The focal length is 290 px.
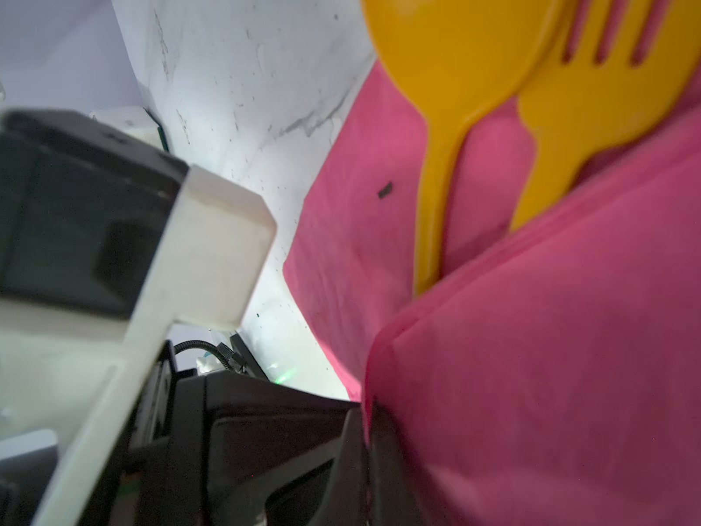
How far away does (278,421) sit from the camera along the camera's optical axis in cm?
10.7

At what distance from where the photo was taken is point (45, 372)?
6.3 cm

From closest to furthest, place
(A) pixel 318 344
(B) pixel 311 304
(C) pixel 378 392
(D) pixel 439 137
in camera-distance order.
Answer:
(D) pixel 439 137 → (C) pixel 378 392 → (B) pixel 311 304 → (A) pixel 318 344

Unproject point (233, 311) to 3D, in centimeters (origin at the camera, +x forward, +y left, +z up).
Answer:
(6.7, 2.6, -1.0)

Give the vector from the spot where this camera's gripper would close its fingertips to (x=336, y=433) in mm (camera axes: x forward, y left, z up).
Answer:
(15, 9, -11)

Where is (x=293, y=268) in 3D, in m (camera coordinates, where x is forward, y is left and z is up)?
(0.175, 0.033, -0.002)

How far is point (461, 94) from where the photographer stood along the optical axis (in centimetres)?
6.1

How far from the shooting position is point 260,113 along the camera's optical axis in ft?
0.477

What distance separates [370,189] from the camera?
99mm

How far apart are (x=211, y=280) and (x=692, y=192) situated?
0.273ft

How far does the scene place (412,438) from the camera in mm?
81

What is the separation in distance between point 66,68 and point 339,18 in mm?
457

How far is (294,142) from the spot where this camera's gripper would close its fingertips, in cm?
10.7

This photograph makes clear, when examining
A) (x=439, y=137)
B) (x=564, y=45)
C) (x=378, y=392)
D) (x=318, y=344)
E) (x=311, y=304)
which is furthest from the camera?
(x=318, y=344)

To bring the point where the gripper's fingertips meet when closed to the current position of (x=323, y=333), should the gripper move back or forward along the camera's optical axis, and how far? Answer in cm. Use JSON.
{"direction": "forward", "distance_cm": 6.7}

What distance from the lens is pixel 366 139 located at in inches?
3.67

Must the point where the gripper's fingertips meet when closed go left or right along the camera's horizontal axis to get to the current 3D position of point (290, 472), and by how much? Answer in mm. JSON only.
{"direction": "left", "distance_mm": 23}

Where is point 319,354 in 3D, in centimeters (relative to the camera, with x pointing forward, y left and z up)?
(19.5, 2.0, -5.5)

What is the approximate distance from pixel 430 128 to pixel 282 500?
14.0 cm

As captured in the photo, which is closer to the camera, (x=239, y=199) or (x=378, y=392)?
(x=239, y=199)

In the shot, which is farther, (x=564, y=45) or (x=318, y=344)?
(x=318, y=344)

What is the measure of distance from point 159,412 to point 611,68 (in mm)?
147

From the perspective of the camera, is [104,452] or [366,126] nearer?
[104,452]

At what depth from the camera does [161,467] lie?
0.086 metres

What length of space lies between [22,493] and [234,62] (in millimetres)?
167

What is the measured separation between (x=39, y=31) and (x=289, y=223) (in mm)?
417

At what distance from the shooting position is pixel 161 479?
0.083 m
